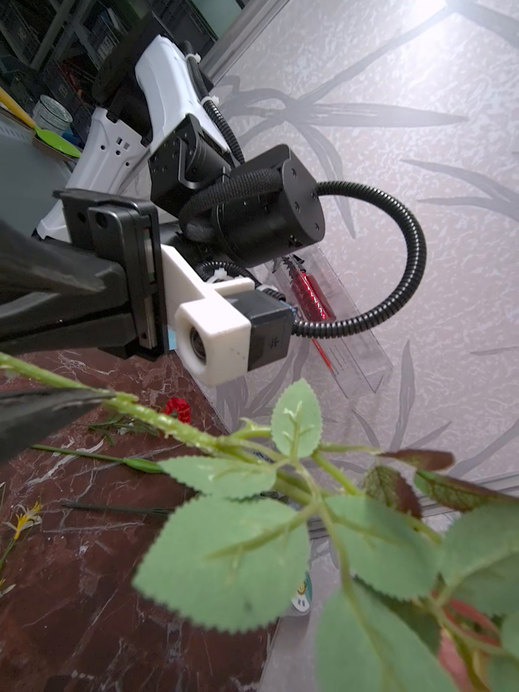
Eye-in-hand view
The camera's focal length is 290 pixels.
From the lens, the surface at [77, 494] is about 43.6 centimetres away.
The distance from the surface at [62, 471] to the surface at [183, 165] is 44.7 centimetres.
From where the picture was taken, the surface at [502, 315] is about 54.4 centimetres away.
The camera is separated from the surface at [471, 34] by 46.1 centimetres.
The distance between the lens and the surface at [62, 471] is 43.6 centimetres.
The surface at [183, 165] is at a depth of 22.6 centimetres.
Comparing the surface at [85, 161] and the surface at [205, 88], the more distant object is the surface at [85, 161].
